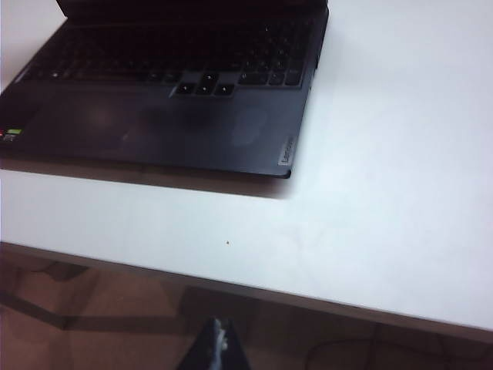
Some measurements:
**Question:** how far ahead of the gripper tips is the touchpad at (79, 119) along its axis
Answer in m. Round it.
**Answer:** 0.27 m

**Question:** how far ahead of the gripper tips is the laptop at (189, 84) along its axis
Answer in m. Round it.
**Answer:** 0.29 m

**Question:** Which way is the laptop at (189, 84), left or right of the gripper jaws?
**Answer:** left

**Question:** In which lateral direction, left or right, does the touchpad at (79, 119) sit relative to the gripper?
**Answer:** left

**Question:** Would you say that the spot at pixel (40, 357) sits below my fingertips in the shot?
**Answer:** yes

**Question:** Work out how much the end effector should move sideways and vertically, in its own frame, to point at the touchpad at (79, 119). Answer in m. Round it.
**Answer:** 0.17 m left, then 0.05 m down

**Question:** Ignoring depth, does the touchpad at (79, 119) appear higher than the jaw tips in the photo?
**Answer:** yes

